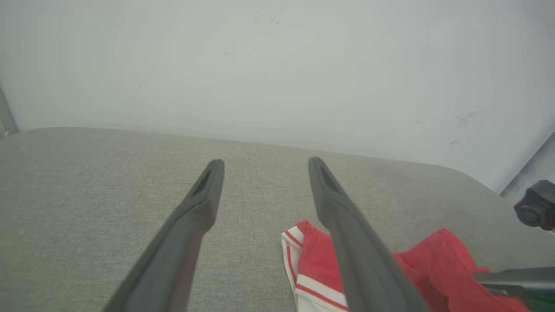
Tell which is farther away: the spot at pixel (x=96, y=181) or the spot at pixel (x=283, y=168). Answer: spot at pixel (x=283, y=168)
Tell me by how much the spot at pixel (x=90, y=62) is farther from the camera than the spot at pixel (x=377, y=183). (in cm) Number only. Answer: 7.9
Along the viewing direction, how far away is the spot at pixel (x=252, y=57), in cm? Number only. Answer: 54.5
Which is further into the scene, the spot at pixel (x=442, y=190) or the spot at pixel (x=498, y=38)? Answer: spot at pixel (x=498, y=38)
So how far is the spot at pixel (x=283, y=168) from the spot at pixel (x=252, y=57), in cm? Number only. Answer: 31.6
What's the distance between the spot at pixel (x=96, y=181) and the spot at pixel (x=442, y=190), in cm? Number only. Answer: 63.0
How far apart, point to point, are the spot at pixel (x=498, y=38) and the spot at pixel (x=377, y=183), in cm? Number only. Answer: 66.2
